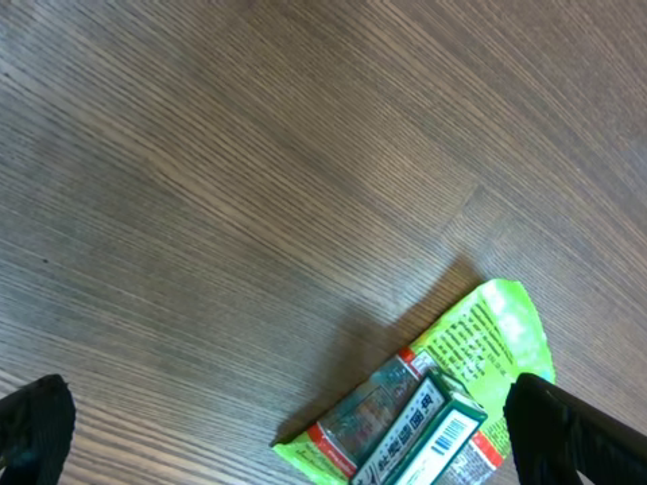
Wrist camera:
camera to the spot at pixel (498, 368) distance pls

29.0 cm

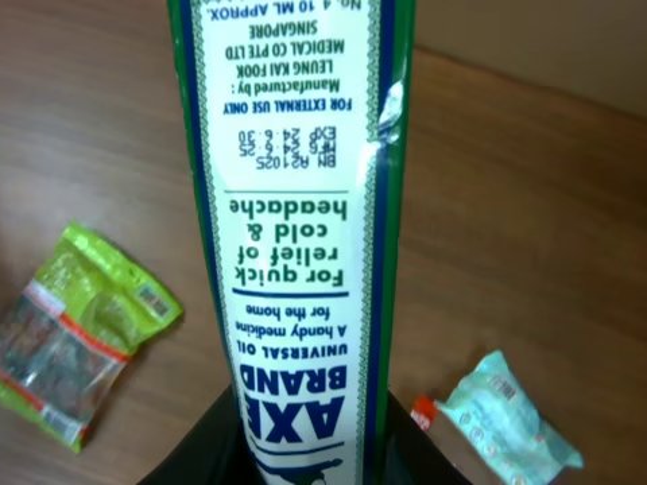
camera to the spot at pixel (38, 369) distance pls

38.4 cm

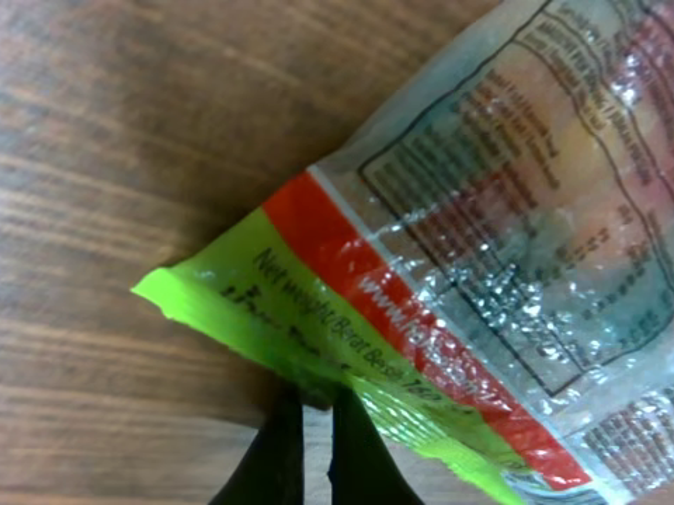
camera to the spot at pixel (629, 331) distance pls

9.6 cm

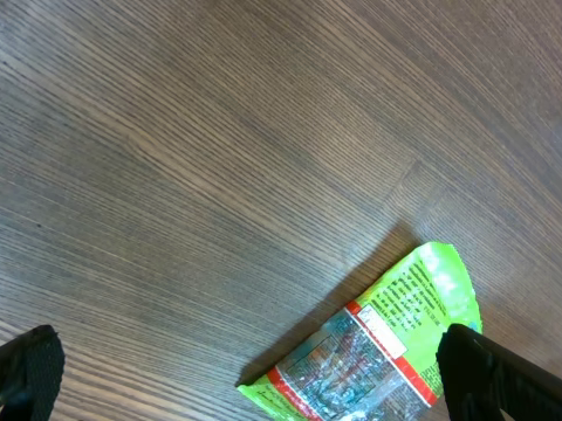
camera to the spot at pixel (134, 39) distance pls

19.0 cm

